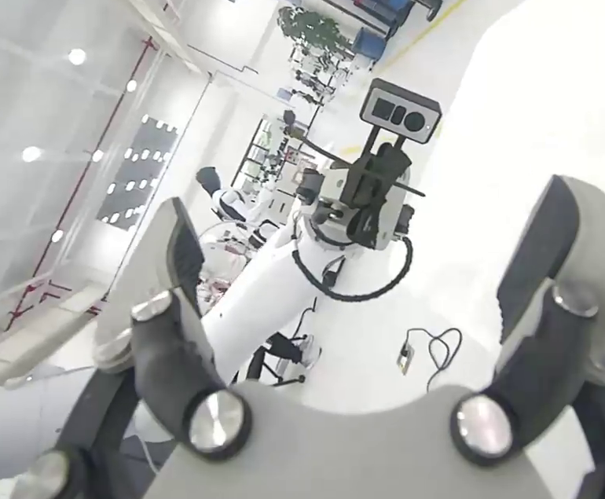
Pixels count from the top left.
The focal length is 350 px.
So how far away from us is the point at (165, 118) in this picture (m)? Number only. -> 7.26
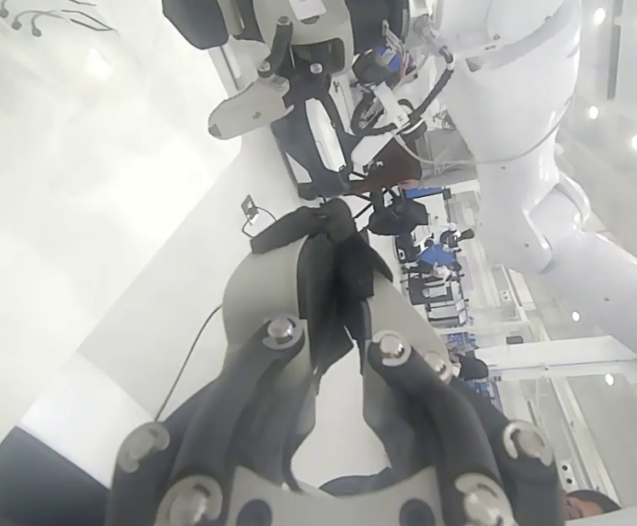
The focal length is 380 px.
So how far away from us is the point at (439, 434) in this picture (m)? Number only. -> 0.07
